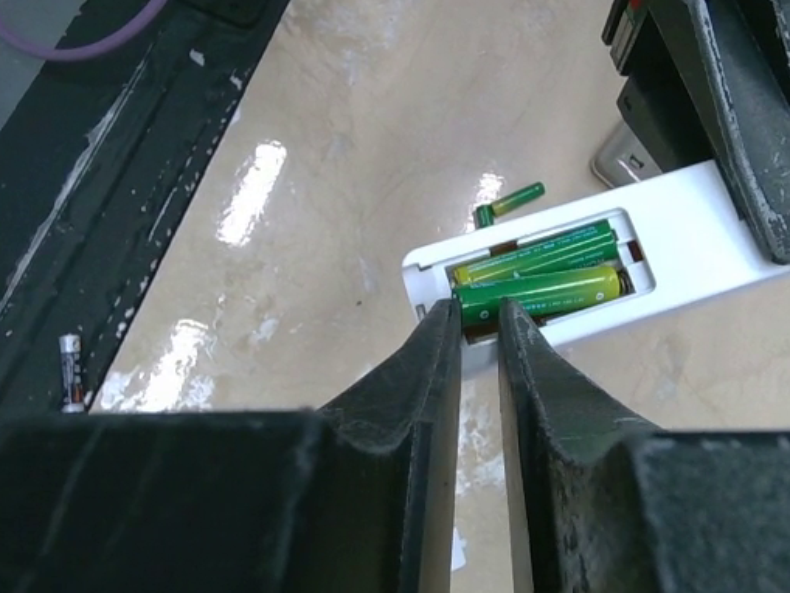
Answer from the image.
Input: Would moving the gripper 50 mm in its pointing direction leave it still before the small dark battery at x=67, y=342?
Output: Yes
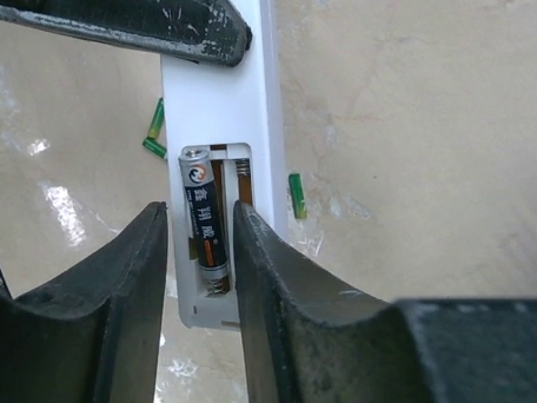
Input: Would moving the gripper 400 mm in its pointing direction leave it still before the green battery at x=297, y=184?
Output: No
